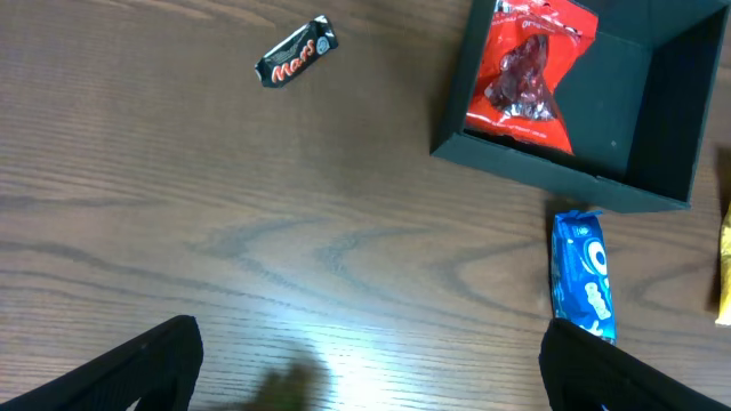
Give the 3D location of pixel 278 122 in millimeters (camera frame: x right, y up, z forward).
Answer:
(-86, 79, 352)

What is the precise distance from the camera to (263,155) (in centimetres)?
34.9

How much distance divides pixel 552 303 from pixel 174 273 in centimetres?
35.8

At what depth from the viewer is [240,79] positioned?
352 mm

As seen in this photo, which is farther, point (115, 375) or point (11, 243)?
point (11, 243)

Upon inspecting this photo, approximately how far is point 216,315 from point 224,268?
0.04 metres

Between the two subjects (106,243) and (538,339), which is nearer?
(106,243)

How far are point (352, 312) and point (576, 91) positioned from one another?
0.31 meters

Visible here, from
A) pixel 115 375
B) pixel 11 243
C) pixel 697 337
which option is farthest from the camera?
pixel 697 337

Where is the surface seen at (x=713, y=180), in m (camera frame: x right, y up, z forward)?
(0.358, 0.026, 0.381)

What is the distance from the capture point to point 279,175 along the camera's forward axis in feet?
1.14

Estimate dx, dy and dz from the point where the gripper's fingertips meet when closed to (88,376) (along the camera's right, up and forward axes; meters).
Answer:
(-0.047, 0.004, -0.032)

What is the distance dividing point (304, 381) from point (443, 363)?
13.0 centimetres

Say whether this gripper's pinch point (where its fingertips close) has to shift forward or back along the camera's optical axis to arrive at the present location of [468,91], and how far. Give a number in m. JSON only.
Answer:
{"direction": "forward", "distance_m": 0.201}

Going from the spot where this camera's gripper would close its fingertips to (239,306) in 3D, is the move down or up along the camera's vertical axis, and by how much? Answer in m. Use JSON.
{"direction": "down", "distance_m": 0.058}

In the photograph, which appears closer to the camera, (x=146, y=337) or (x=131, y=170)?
(x=146, y=337)

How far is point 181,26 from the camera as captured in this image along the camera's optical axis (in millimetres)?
352

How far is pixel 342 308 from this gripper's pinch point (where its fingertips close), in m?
0.26

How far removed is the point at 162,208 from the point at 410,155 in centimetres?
23.6

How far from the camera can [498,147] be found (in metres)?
0.28

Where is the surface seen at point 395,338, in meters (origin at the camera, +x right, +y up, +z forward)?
(0.026, -0.124, 0.346)

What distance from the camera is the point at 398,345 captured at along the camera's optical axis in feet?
1.13

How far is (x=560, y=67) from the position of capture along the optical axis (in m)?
0.34

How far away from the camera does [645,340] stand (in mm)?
363

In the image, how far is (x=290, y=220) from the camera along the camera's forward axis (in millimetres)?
347

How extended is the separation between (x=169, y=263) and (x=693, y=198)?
1.712ft

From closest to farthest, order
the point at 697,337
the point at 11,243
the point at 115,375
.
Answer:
1. the point at 115,375
2. the point at 11,243
3. the point at 697,337
